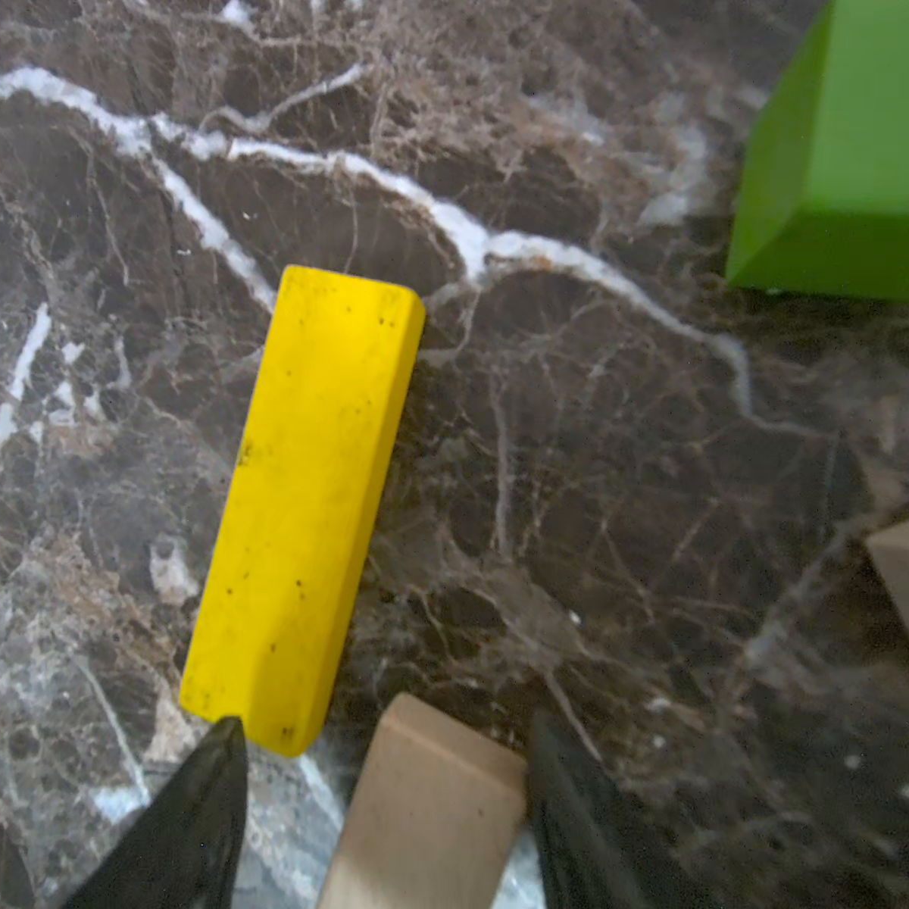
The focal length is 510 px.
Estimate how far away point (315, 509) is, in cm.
10.2
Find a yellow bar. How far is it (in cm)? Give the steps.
Location: (340, 348)
Endpoints: (228, 492), (372, 528)
Apparent size = √((372 − 228)² + (528 − 492)²) = 148 px
Actual size ≈ 3.1 cm
Distance from the camera = focal length × actual size / apparent size = 510 × 3.1 / 148 = 10.7 cm
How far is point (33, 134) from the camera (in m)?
0.15
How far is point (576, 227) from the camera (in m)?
0.10
